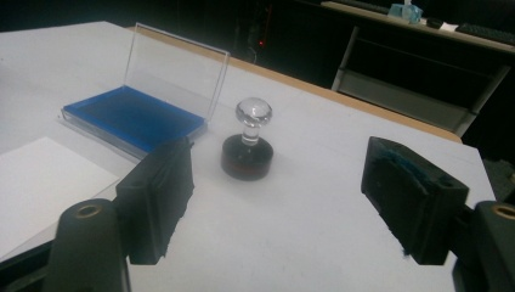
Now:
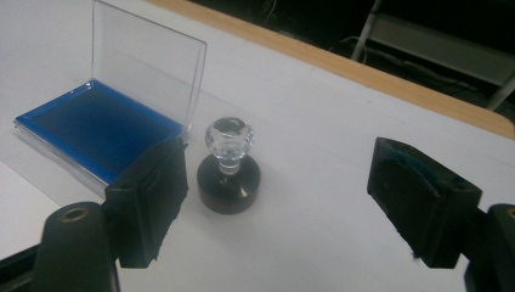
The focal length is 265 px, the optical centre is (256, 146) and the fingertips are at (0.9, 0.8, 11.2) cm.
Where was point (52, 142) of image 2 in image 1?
[96, 125]
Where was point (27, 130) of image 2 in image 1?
[73, 117]
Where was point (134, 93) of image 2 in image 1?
[161, 96]
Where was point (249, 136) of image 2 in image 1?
[269, 111]
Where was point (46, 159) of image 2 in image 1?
[89, 140]
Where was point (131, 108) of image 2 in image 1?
[160, 106]
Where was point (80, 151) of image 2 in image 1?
[121, 131]
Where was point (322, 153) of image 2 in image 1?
[317, 146]
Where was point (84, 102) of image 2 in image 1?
[119, 100]
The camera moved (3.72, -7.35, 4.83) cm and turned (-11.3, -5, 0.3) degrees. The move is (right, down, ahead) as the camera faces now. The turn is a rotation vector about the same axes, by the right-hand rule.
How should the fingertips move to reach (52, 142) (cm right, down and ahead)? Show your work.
Same point in image 1: (96, 125)
Lens distortion: small
Without the rotation = (96, 125) rotated by (11.3, 5, -0.3) degrees = (121, 74)
Shift in x = 121 − 52 = 69 px
Pixels from centre = 121 − 256 = -135 px
Depth = (focal length × move right − pixels from centre × move ahead) ÷ shift = (265 × 3.72 − (-135) × 4.83) ÷ 69 = (985.8 − (-652.05)) ÷ 69 = 1637.85 ÷ 69 = 23.7 cm
Right of the camera ≈ -18.4 cm
Down from the camera ≈ -0.4 cm
From the fingertips = (right, down, depth) − fingertips = (-18.4, -0.4, 23.7) − (0.9, 0.8, 11.2) = (-19.3, -1.2, 12.5) cm
Would closing now pinch that exact spot? no
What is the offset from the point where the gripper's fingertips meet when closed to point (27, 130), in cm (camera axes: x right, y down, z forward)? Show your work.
Same point in image 1: (73, 117)
Lens distortion: small
Without the rotation = (73, 117) rotated by (11.3, 5, -0.3) degrees = (99, 66)
Shift in x = 99 − 27 = 72 px
Pixels from centre = 99 − 256 = -157 px
Depth = (focal length × move right − pixels from centre × move ahead) ÷ shift = (265 × 3.72 − (-157) × 4.83) ÷ 72 = (985.8 − (-758.31)) ÷ 72 = 1744.11 ÷ 72 = 24.2 cm
Right of the camera ≈ -21.2 cm
Down from the camera ≈ -1.5 cm
From the fingertips = (right, down, depth) − fingertips = (-21.2, -1.5, 24.2) − (0.9, 0.8, 11.2) = (-22.1, -2.3, 13.0) cm
Would closing now pinch that exact spot? no
